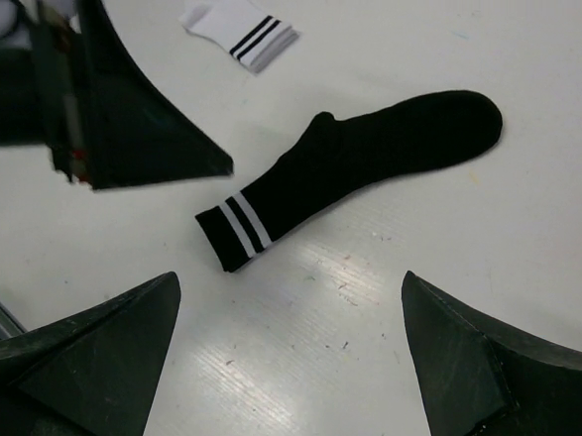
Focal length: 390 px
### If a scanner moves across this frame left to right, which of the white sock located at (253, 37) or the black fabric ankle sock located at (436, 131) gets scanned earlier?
the white sock

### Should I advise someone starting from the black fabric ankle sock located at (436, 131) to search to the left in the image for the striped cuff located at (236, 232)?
yes

